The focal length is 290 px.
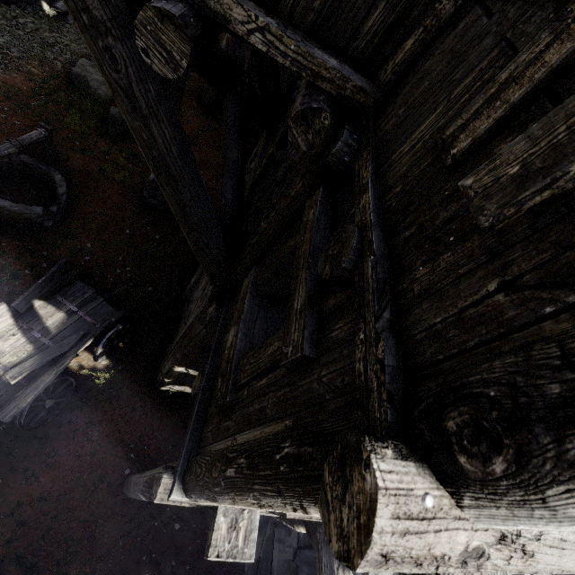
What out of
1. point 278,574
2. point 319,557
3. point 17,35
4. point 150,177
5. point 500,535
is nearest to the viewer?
point 500,535

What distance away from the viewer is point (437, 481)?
2.53 ft

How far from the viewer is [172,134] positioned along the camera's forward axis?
2.43 m

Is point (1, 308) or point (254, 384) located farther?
point (1, 308)

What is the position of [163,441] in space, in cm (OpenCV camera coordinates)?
(-313, 391, 729)

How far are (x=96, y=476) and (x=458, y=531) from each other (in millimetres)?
8217

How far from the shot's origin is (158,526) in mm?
6457

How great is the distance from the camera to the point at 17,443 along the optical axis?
19.9 ft

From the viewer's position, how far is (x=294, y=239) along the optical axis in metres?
2.46

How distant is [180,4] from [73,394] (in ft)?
26.6

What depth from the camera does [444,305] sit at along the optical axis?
0.97 meters

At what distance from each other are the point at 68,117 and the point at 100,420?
9.91m

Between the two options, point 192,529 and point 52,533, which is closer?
point 52,533

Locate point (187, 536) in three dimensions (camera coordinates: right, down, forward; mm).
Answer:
(-2289, 5698, 6570)

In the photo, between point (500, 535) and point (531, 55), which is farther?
point (531, 55)

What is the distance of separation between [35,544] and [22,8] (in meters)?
17.2

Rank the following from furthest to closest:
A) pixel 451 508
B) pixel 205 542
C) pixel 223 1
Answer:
pixel 205 542, pixel 223 1, pixel 451 508

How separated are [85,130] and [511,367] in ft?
43.3

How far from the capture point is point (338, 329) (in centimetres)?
147

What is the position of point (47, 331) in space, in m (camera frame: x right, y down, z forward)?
(-5.50, 1.00, 6.57)

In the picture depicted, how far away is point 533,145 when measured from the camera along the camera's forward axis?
2.55 feet

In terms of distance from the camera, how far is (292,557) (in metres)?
5.43

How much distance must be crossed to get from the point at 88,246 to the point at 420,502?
1020 centimetres
